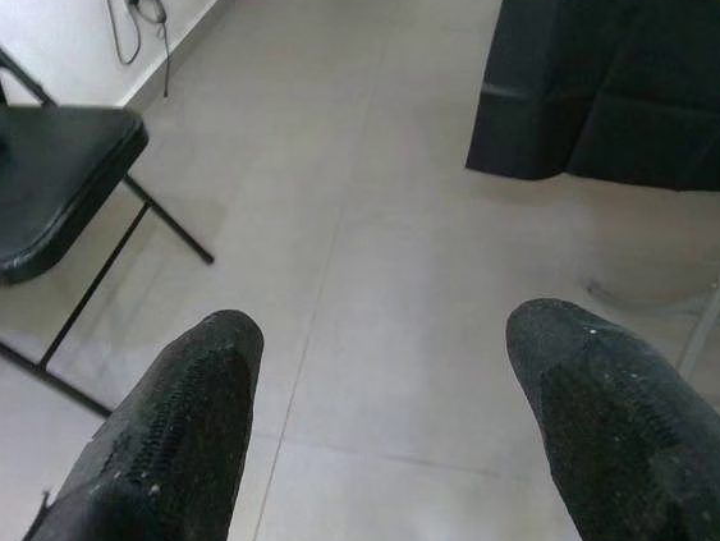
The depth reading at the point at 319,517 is 79.2 cm.
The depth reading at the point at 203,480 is 6.8 cm.
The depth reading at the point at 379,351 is 94.9 cm.
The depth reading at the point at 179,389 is 7.1 cm.
